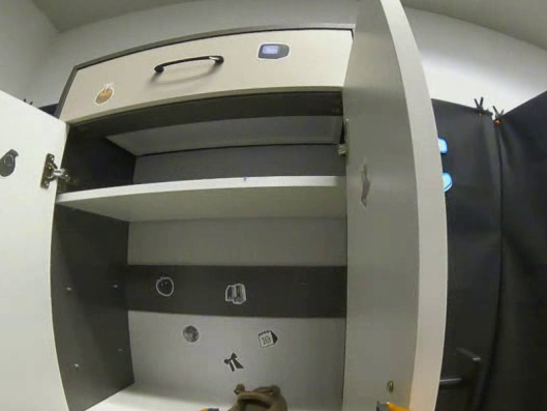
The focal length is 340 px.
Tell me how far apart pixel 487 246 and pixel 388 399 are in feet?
3.616

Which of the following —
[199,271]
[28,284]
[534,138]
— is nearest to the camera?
[28,284]

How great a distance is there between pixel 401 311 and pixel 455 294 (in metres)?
1.018

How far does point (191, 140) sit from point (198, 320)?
445 mm

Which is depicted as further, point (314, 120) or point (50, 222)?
point (314, 120)

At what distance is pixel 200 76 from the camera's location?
0.488 meters

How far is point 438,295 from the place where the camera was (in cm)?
13.9

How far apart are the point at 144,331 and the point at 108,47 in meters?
1.644

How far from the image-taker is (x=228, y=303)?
0.685 m

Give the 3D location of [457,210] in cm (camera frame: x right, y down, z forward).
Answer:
(64.7, -0.3, 105.0)

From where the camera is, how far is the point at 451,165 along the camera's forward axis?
1095 mm

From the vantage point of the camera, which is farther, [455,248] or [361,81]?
[455,248]

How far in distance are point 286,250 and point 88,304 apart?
17.22 inches

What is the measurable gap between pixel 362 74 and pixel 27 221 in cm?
49.4

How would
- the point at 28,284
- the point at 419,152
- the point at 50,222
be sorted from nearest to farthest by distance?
1. the point at 419,152
2. the point at 28,284
3. the point at 50,222

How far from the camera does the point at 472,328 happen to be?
94.5 centimetres

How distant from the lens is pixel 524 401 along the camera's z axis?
2.213ft

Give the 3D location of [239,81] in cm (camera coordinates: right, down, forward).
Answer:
(-5.3, -21.8, 47.7)

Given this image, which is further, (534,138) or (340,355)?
(534,138)

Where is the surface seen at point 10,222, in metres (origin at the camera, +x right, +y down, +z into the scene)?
(-0.379, 0.004, 0.370)

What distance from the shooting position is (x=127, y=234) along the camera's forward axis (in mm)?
747

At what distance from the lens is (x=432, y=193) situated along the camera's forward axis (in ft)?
0.498

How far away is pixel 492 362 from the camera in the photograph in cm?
89.9
